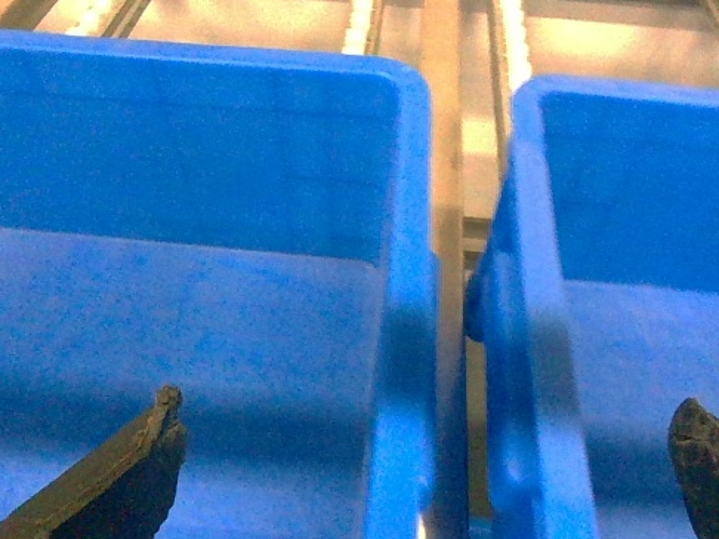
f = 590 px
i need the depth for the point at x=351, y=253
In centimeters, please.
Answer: Roughly 42.6 centimeters from the viewpoint.
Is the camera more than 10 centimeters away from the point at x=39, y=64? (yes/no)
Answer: yes
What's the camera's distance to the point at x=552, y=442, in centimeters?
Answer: About 19.5 centimeters from the camera.
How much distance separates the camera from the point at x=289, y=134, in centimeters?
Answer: It's roughly 34.2 centimeters from the lens.
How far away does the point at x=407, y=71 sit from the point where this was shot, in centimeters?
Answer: It's about 30.9 centimeters away.
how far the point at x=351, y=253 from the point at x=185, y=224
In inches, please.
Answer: Approximately 4.6 inches.
